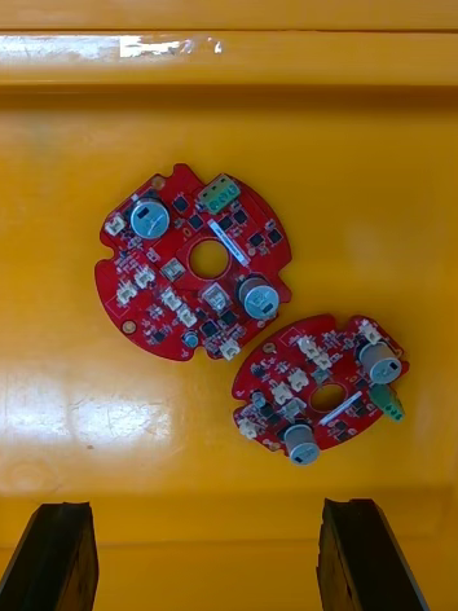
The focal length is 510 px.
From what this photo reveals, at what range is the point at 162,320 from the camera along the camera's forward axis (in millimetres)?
243

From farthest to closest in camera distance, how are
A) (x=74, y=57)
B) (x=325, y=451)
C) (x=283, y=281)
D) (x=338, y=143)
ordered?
(x=325, y=451)
(x=283, y=281)
(x=338, y=143)
(x=74, y=57)

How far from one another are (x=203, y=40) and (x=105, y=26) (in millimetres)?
30

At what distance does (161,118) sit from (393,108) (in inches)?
4.04

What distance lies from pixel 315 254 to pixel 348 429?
103 millimetres

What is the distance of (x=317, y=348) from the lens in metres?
0.26

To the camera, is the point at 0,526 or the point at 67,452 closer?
the point at 67,452

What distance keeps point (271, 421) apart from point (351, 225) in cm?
11.0

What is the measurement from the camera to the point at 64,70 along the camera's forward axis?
151mm

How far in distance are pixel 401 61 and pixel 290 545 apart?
0.28 meters

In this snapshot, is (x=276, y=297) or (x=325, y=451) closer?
(x=276, y=297)

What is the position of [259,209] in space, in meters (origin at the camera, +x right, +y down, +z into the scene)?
(0.014, -0.045, 0.235)

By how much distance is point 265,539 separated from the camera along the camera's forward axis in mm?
328

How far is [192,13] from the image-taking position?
5.76 inches

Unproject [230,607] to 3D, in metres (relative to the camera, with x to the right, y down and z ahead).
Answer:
(0.001, 0.172, 0.297)

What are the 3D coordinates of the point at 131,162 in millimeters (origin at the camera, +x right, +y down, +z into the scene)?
(-44, -64, 224)

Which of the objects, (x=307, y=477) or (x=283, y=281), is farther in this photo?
(x=307, y=477)

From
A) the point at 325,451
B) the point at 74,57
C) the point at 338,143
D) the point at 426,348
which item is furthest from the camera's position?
the point at 325,451

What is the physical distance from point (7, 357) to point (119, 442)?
0.08 meters

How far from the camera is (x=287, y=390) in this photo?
0.867 feet

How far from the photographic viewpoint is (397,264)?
10.01 inches

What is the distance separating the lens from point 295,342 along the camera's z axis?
0.25m

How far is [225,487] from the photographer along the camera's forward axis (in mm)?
308
